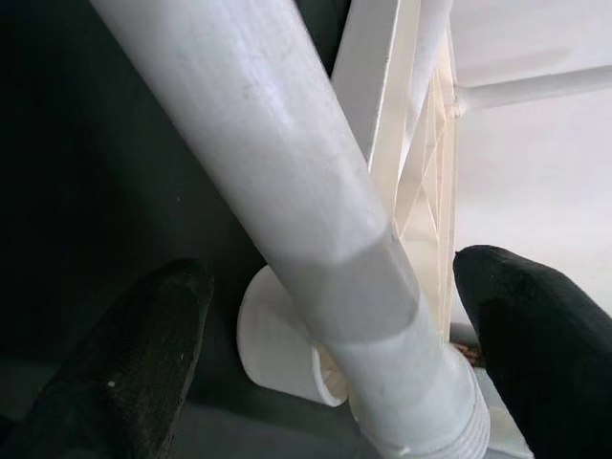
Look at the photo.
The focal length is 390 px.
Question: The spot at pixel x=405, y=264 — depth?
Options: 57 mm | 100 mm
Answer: 100 mm

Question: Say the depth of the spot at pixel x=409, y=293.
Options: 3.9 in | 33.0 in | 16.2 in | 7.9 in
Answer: 3.9 in

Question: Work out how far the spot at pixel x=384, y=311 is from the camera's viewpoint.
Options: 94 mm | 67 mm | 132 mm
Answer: 94 mm

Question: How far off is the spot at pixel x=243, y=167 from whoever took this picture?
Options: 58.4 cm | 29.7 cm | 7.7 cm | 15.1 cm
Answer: 7.7 cm

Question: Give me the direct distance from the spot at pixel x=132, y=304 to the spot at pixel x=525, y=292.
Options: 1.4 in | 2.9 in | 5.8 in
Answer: 2.9 in

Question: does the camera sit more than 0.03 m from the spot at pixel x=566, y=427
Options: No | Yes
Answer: Yes

